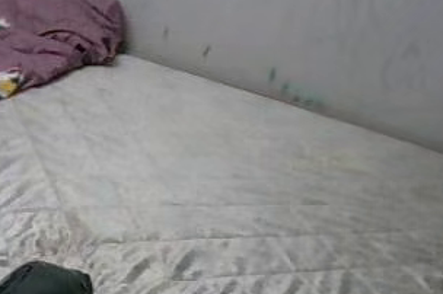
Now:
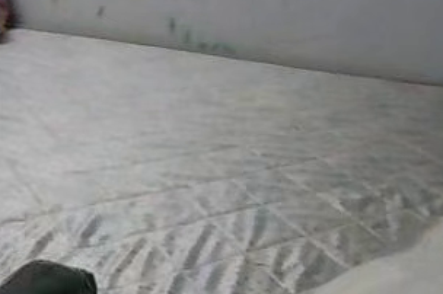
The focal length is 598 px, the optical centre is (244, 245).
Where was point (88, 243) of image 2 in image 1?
[181, 277]
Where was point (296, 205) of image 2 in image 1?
[381, 274]
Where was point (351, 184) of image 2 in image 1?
[435, 261]
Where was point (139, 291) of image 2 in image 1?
out of view
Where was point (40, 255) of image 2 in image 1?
[136, 280]
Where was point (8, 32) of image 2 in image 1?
[117, 57]
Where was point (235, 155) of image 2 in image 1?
[324, 213]
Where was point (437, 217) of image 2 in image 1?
out of view
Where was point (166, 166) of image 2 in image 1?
[258, 213]
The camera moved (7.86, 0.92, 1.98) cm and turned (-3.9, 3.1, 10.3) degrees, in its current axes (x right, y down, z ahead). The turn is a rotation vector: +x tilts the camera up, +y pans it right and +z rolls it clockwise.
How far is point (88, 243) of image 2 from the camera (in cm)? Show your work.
Match in image 1: (181, 277)
Lens distortion: small
Without the rotation = (181, 277) rotated by (3.9, -3.1, -10.3) degrees = (152, 250)
Disparity in x = 152 - 88 = 64 px
Pixels from centre = 152 - 244 = -92 px
Depth = (focal length · move right - pixels from centre · move ahead) / disparity = (598 · 7.86 - (-92) · 1.98) / 64 = (4700.28 - (-182.16)) / 64 = 4882.44 / 64 = 76.3 cm
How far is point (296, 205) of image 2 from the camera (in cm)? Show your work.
Match in image 1: (381, 274)
Lens distortion: small
Without the rotation = (381, 274) rotated by (3.9, -3.1, -10.3) degrees = (347, 212)
Disparity in x = 347 - 296 = 51 px
Pixels from centre = 347 - 244 = 103 px
Depth = (focal length · move right - pixels from centre · move ahead) / disparity = (598 · 7.86 - 103 · 1.98) / 51 = (4700.28 - 203.94) / 51 = 4496.34 / 51 = 88.2 cm
